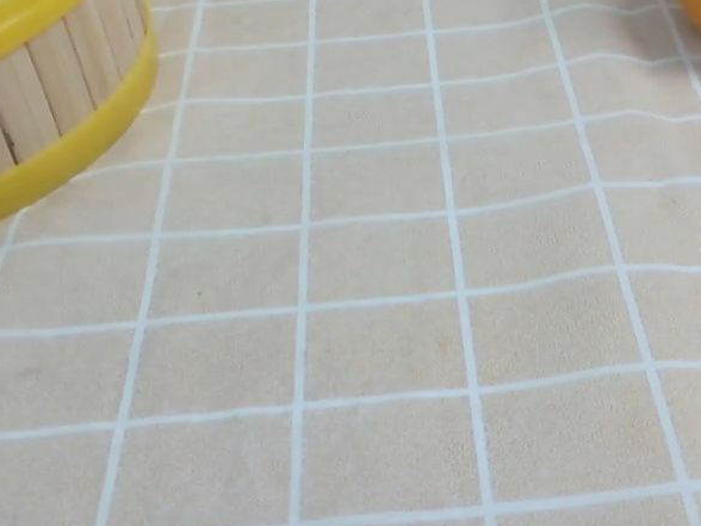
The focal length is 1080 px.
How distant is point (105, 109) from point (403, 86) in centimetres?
11.0

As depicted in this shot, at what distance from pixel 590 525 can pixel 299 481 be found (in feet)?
0.24

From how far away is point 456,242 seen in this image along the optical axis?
1.125 ft

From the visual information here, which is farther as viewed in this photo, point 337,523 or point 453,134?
point 453,134

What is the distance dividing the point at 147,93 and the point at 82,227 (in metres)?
0.08

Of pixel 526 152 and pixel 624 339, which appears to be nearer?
pixel 624 339

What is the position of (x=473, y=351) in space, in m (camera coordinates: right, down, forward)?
(0.035, 0.025, 0.305)

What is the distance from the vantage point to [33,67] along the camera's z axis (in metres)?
0.37

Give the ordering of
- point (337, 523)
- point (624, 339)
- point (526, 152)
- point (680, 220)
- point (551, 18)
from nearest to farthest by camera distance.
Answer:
1. point (337, 523)
2. point (624, 339)
3. point (680, 220)
4. point (526, 152)
5. point (551, 18)

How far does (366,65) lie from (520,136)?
0.08 meters

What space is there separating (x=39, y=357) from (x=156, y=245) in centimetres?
5.6

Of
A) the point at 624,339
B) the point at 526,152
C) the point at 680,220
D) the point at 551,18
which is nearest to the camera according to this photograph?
the point at 624,339

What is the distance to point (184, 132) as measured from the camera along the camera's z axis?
16.09 inches

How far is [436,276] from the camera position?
0.33 meters

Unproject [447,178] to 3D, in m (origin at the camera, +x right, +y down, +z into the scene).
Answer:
(0.033, -0.029, 0.369)

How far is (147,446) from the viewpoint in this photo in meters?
0.29

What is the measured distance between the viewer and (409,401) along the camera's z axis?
11.56 inches

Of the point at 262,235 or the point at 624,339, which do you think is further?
the point at 262,235

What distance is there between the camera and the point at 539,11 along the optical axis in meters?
0.45

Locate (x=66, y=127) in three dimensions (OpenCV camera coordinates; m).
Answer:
(-0.098, -0.047, 0.386)

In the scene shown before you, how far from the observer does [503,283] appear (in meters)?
0.33

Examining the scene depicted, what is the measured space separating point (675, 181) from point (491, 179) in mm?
61

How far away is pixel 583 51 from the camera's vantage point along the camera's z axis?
421 mm
